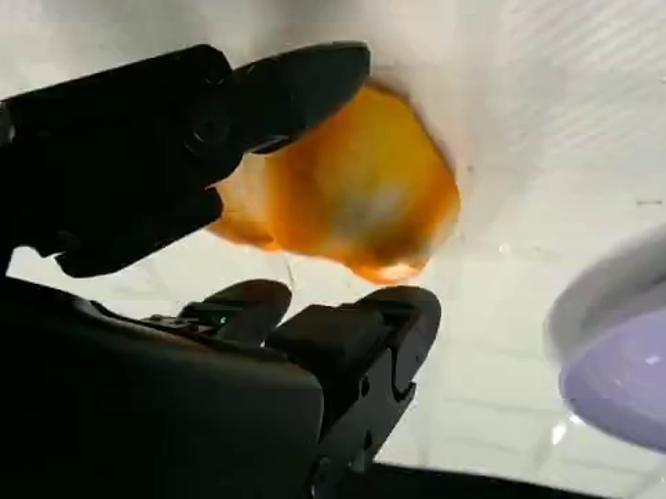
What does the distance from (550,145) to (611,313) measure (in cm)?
9.2

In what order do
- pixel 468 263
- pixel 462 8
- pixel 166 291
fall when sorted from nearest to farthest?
pixel 462 8
pixel 468 263
pixel 166 291

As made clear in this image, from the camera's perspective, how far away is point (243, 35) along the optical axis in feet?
0.574

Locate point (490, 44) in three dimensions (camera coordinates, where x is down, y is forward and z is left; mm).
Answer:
(-60, 159, -46)

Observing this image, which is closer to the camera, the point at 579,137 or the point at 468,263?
the point at 579,137

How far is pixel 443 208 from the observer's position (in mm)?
189

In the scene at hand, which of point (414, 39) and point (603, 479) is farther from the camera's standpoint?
point (603, 479)

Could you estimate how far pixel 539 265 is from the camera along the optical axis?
234 mm

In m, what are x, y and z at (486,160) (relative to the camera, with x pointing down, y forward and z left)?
(-0.032, 0.194, -0.055)

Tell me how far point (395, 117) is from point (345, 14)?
0.112 ft

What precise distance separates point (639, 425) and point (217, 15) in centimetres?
30.6

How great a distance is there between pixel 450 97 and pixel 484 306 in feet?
0.416

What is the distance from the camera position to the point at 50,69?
0.205 meters

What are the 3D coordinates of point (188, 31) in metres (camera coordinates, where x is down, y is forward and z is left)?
(-0.072, 0.178, 0.048)

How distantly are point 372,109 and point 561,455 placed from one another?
1.119ft

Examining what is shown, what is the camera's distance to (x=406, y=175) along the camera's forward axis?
177 mm

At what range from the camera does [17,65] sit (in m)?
0.208

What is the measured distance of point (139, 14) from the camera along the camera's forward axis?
177mm

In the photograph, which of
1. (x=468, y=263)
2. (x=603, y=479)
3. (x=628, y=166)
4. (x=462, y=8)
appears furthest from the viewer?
(x=603, y=479)

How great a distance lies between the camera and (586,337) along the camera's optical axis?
0.249 metres

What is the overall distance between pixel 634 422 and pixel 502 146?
0.212m

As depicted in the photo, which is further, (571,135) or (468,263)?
(468,263)

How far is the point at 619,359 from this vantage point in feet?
0.890
